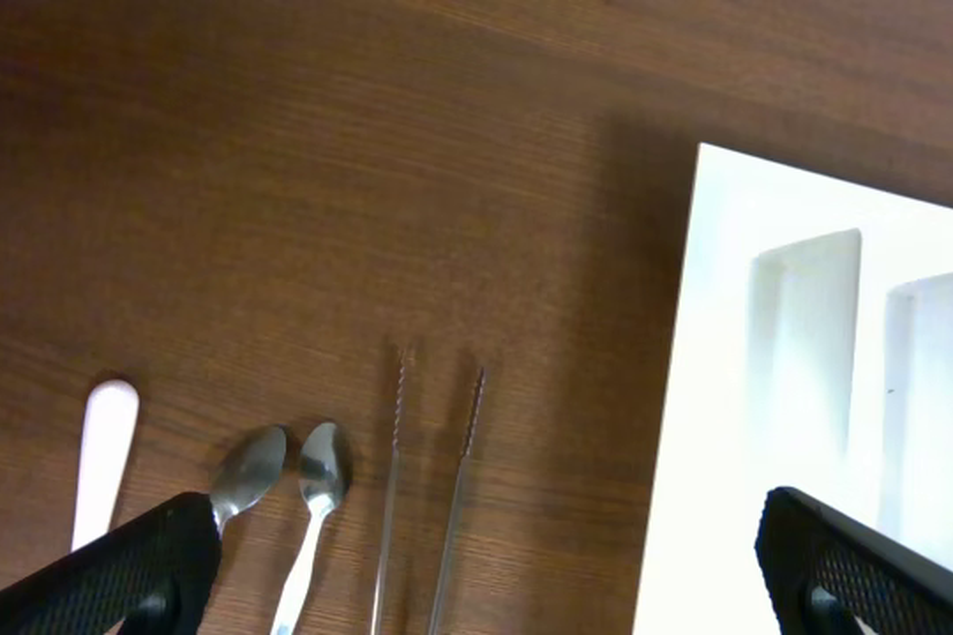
To line the gripper up with the white handle located at (292, 598) in its own frame, it must move 162 mm down.
The spoon located at (249, 473) is located 208 mm from the end effector's fingertips.
Seen from the wrist camera, the white handle located at (292, 598) is offset from the fingertips by 93 mm left.
